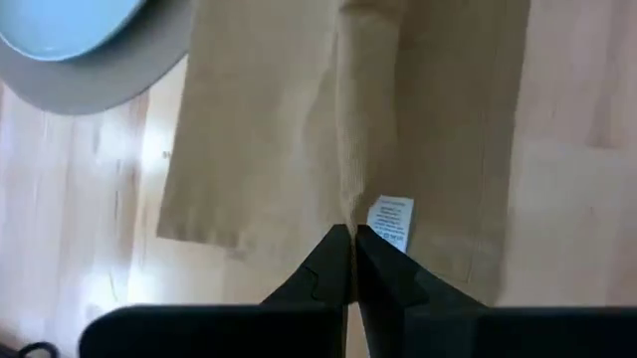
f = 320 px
> Checking: how far is the point at (452, 55) from my camera right now?
approx. 189 millimeters
> Checking: how far is the point at (354, 277) from my camera right now?
approx. 92 millimeters
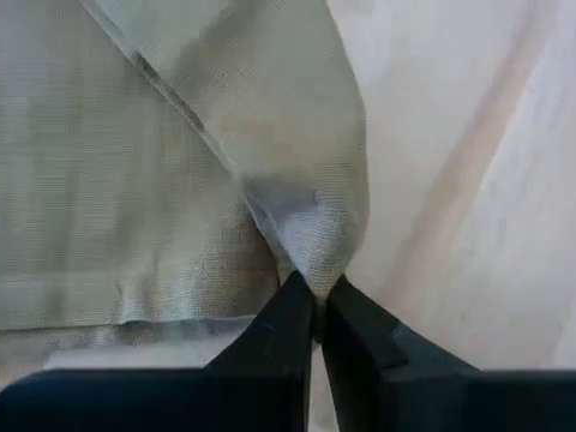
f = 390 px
> Checking: how far is the point at (115, 279) from my camera right now?
approx. 110 millimeters
> Checking: how far is the point at (141, 250) from my camera right now?
approx. 112 millimeters
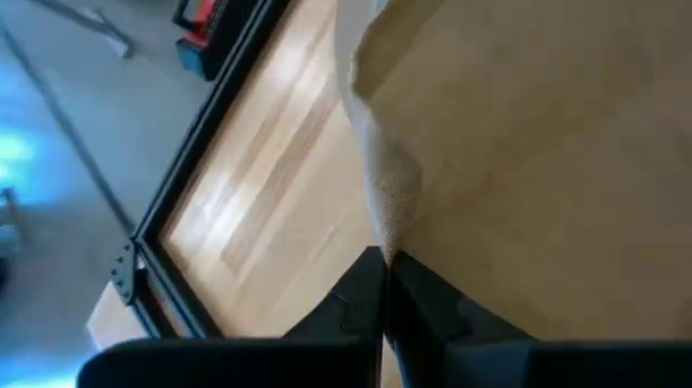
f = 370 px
> Checking: how far is the point at (58, 151) from my camera right now?
approx. 2394 millimeters
> Checking: how far is the point at (161, 123) from my camera right now?
approx. 1839 millimeters
